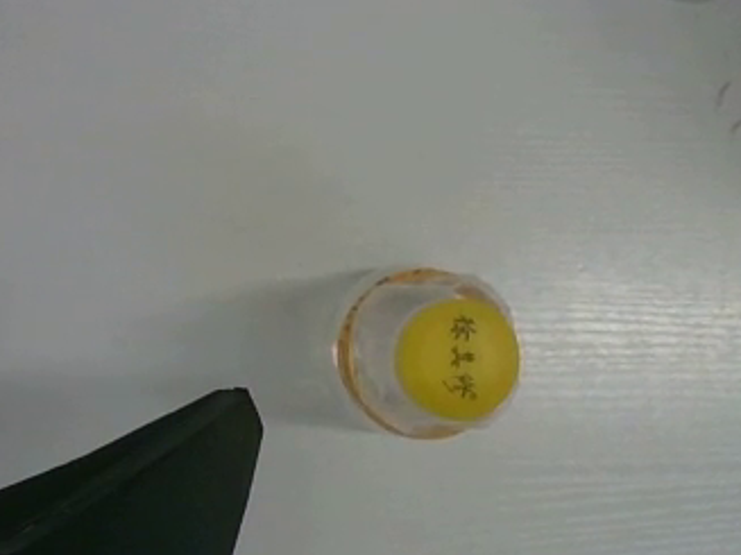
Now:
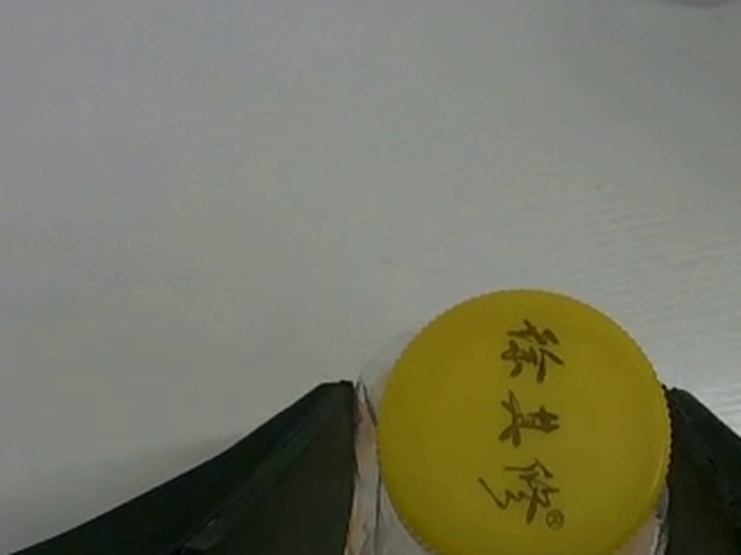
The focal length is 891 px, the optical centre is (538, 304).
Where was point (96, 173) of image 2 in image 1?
[230, 64]
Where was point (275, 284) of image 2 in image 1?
[342, 163]
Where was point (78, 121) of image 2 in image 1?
[221, 23]
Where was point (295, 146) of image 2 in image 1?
[369, 65]
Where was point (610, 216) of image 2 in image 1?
[582, 152]
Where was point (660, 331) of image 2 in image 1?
[600, 240]
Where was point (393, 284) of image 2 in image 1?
[422, 176]
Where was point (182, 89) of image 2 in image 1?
[295, 10]
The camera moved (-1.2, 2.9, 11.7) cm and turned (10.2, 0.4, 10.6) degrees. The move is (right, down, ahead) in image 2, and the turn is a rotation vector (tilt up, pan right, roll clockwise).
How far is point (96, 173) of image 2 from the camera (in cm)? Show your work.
Match in image 1: (230, 64)
Lens distortion: small
Corrected for the turn = (230, 64) rotated by (-10.2, -0.4, -10.6) degrees = (207, 286)
Parallax in y = 286 - 173 = 113 px
Pixels from centre = 286 - 304 = -18 px
Depth = (focal length · move down - pixels from centre · move ahead) / parallax = (891 · 2.9 - (-18) · 11.7) / 113 = (2583.9 - (-210.6)) / 113 = 2794.5 / 113 = 24.7 cm
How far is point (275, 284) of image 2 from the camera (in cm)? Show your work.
Match in image 1: (342, 163)
Lens distortion: small
Corrected for the turn = (342, 163) rotated by (-10.2, -0.4, -10.6) degrees = (329, 360)
Parallax in y = 360 - 284 = 76 px
Pixels from centre = 360 - 304 = 56 px
Depth = (focal length · move down - pixels from centre · move ahead) / parallax = (891 · 2.9 - 56 · 11.7) / 76 = (2583.9 - 655.2) / 76 = 1928.7 / 76 = 25.4 cm
